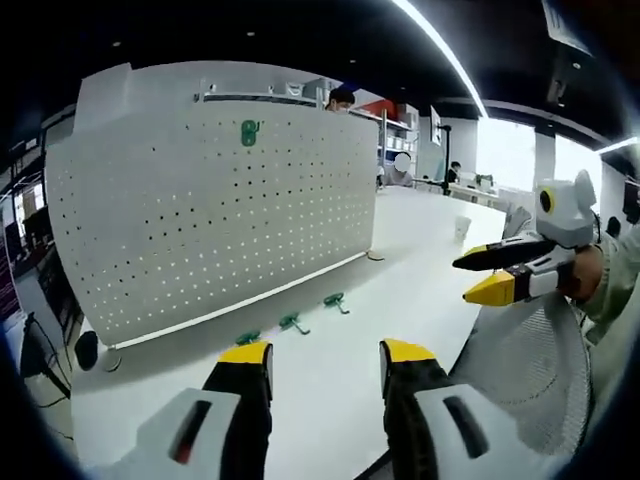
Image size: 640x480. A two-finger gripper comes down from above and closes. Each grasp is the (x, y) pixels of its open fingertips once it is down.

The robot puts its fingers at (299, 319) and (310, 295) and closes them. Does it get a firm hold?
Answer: No

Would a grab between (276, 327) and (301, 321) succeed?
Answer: Yes

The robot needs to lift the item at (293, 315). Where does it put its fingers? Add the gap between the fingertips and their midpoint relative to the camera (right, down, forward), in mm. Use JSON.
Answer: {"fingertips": [[272, 326], [305, 322]], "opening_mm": 58, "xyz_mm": [-59, 136, 340]}

